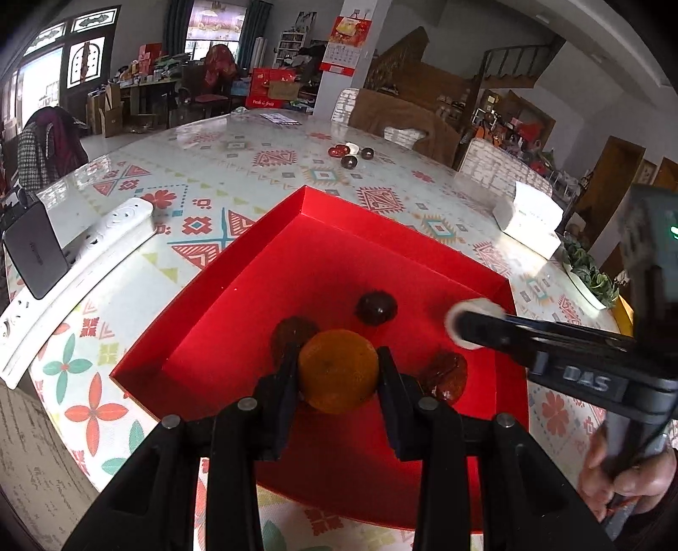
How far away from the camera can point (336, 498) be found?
0.103m

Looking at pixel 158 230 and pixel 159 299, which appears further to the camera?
pixel 158 230

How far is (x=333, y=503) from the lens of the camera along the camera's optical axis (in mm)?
100

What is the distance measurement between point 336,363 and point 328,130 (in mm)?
650

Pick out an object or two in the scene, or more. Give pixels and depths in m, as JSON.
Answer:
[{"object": "shallow red cardboard tray", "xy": [339, 221], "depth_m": 0.258}]

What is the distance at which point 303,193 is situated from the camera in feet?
0.819

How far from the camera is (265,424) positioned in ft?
0.232

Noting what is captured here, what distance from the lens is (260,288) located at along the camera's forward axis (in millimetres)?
188

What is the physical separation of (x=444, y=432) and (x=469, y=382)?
138mm

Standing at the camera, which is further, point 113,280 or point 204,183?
point 204,183

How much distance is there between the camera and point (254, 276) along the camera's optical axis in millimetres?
194

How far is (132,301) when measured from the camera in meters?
0.152

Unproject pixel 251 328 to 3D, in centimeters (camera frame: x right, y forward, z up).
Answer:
(-5.7, 16.4, -2.8)

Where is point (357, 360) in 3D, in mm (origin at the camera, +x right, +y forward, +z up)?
(7, 99, -29)

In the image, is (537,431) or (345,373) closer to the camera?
(345,373)

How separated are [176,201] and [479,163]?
94.4 centimetres

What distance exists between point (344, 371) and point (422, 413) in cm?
3.5

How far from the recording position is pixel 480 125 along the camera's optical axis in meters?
1.994
